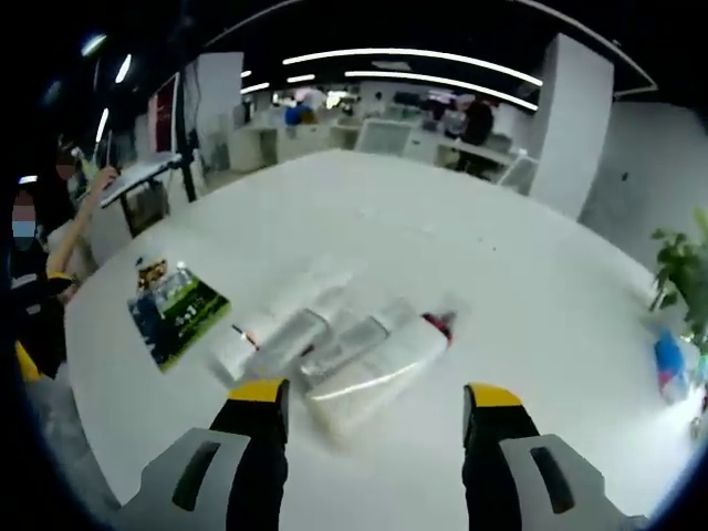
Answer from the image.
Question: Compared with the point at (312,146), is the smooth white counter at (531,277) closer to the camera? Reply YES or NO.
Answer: YES

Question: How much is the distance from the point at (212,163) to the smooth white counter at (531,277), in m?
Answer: 4.328 m

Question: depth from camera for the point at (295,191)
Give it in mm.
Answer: 518 mm

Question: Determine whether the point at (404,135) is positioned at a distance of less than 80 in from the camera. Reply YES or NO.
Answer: YES

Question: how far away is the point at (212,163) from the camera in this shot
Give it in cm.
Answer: 296.7 cm

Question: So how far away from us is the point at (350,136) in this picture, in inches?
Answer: 93.1 in

